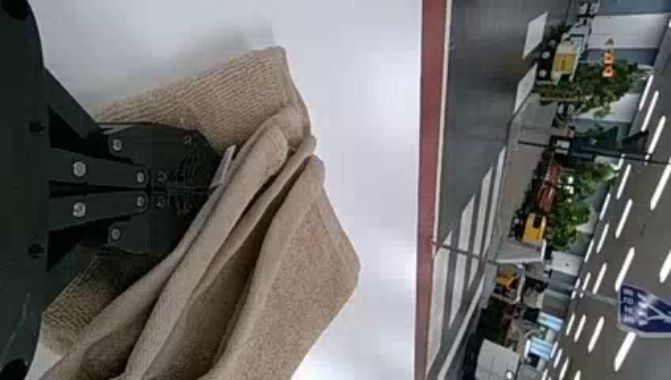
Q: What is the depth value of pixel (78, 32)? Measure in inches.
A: 5.4 inches
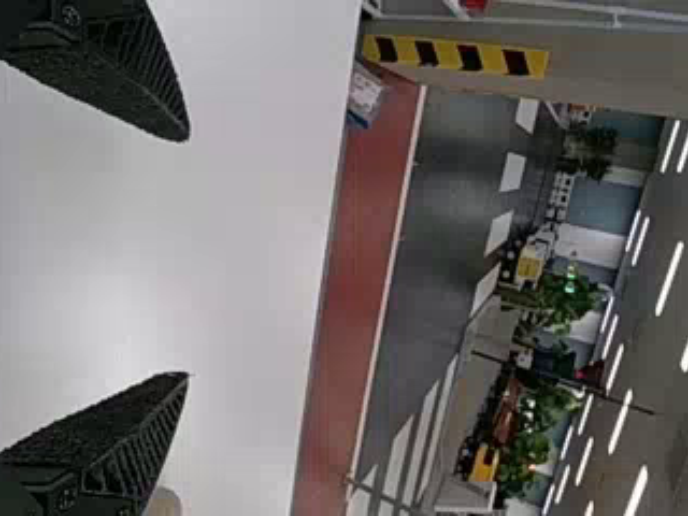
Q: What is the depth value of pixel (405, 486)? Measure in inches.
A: 219.0 inches
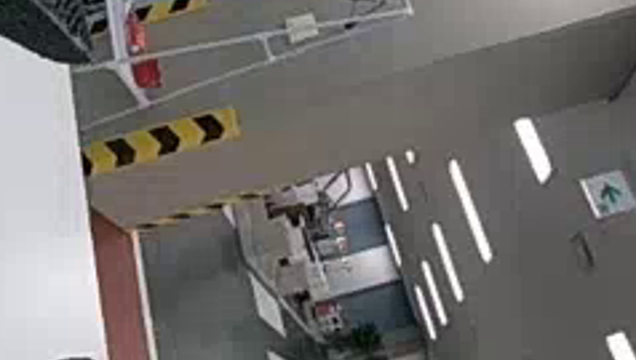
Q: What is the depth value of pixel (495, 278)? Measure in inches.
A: 254.0 inches
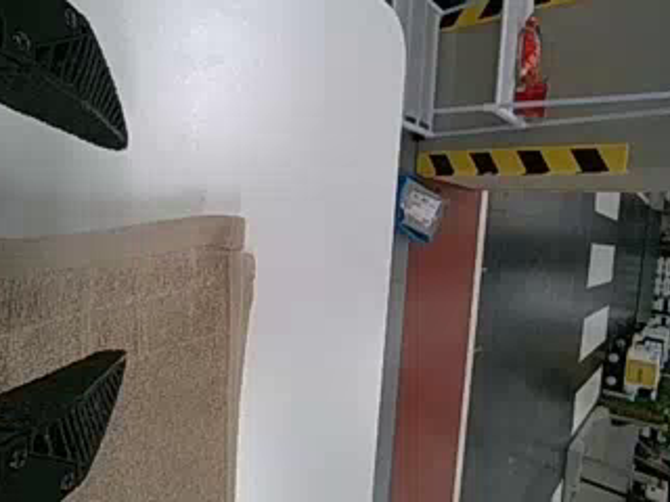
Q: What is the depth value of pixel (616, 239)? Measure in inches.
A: 289.7 inches
